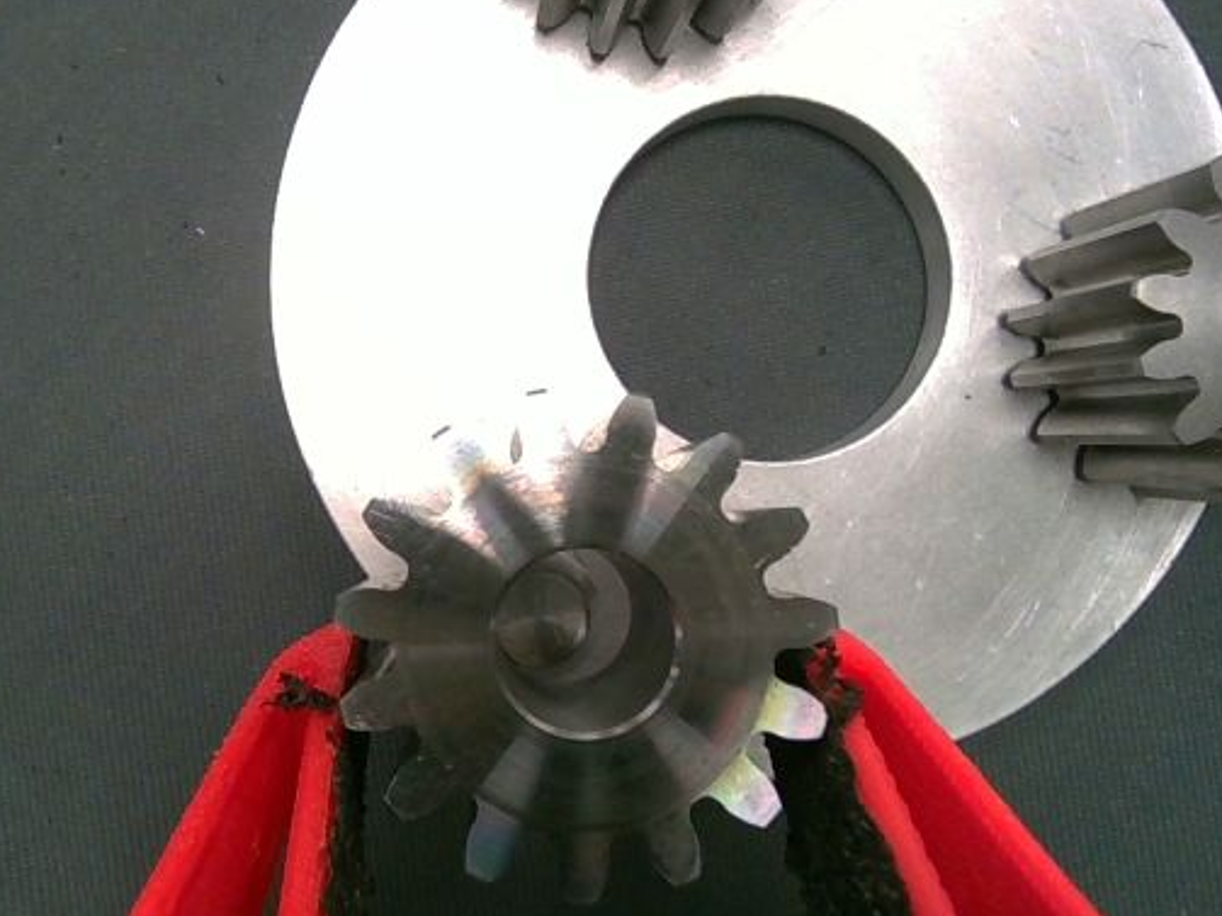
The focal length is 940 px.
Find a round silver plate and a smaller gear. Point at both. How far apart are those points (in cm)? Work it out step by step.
Round silver plate: pixel (953, 25), depth ≈ 13.4 cm
Smaller gear: pixel (1143, 329), depth ≈ 11.1 cm
Offset in the image plane ≈ 4.7 cm
Depth offset = 13.4 - 11.1 = 2.3 cm
Straight-line distance = √(offset in the image plane² + depth offset²) = √(4.7² + 2.3²) = 5.2 cm
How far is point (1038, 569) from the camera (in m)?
0.134
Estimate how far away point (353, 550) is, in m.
0.132
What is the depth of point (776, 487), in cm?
13.3
